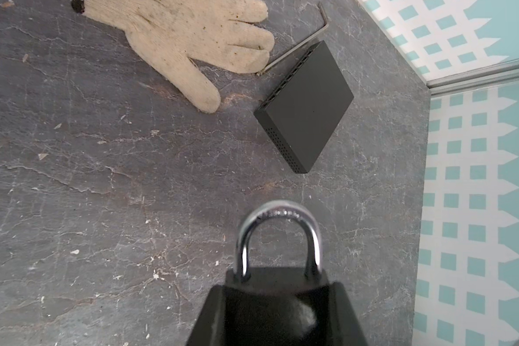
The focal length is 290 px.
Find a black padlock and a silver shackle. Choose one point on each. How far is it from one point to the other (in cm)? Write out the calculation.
Black padlock: pixel (276, 299), depth ≈ 7.8 cm
Silver shackle: pixel (273, 209), depth ≈ 8.5 cm
Offset in the image plane ≈ 2.1 cm
Depth offset = 8.5 − 7.8 = 0.7 cm
Straight-line distance = √(offset in the image plane² + depth offset²) = √(2.1² + 0.7²) = 2.2 cm
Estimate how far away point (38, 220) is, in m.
0.225
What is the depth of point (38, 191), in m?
0.227
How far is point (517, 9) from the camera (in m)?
0.542
